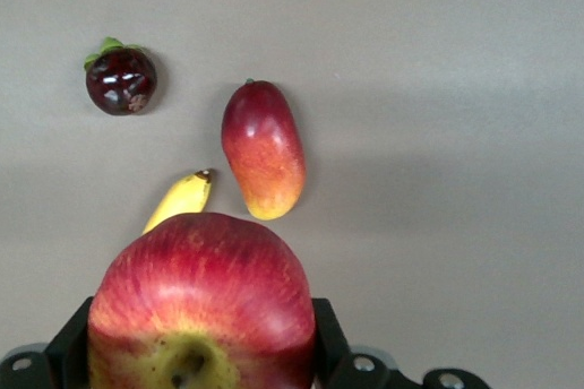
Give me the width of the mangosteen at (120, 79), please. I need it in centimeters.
Somewhere near 6.1 cm.

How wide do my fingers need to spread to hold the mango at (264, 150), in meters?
Around 0.064 m, I'd say.

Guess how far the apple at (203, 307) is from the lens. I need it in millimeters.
120 mm.

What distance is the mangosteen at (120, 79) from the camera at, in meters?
The camera is 0.364 m from the mangosteen at (120, 79).

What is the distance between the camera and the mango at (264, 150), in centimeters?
I'd say 36.3 cm.

